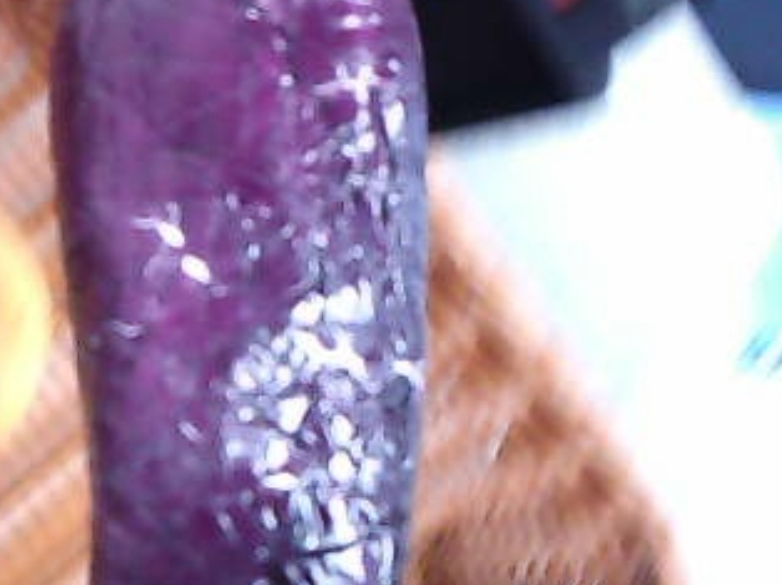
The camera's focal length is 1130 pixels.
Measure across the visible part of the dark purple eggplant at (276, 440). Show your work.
Actual size ≈ 2.7 cm
Edges: (90, 440), (417, 440)
Apparent size = 417 - 90 = 327 px
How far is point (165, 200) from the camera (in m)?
0.083
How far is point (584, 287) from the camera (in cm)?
53.0
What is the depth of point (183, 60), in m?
0.082
